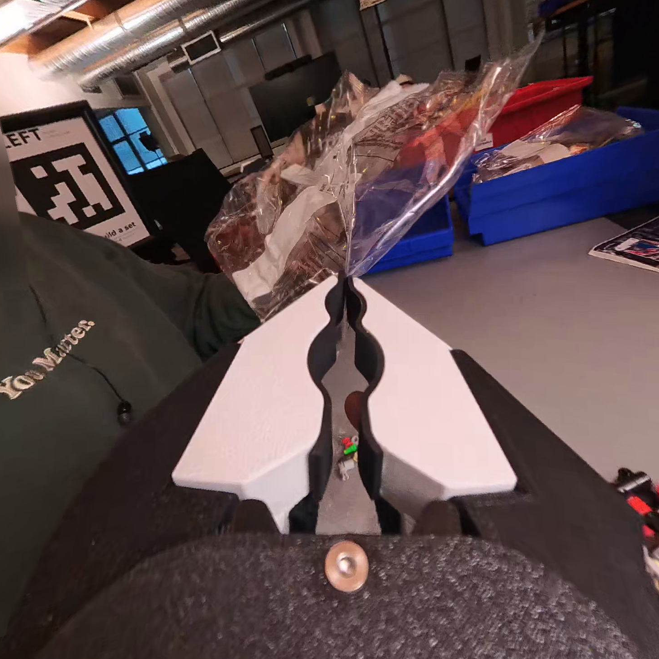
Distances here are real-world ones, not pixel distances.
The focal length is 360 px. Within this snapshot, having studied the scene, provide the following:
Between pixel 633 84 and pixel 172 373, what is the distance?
5.43 meters

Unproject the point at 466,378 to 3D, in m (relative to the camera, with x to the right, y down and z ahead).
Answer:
(0.032, 0.011, 0.085)

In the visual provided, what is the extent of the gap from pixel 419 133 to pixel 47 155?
866 millimetres

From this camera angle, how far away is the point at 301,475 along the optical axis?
0.236ft

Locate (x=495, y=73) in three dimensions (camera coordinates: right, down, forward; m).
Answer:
(0.062, -0.096, 0.128)

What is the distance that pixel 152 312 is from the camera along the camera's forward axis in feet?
1.55

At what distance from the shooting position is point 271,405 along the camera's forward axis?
80mm

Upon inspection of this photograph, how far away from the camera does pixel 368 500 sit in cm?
28.5

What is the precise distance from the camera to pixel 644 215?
466 mm

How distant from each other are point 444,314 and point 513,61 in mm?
341

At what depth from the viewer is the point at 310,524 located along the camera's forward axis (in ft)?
0.93

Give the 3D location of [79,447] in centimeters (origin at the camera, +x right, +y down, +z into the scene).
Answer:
(-20.7, 9.8, 32.2)

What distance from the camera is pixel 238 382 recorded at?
8.6cm

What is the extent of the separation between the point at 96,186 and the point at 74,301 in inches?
21.34

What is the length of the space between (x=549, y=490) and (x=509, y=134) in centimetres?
91.5

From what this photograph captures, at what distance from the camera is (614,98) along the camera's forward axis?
354.0cm

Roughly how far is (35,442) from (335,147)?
0.32 m

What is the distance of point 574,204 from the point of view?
1.621 feet
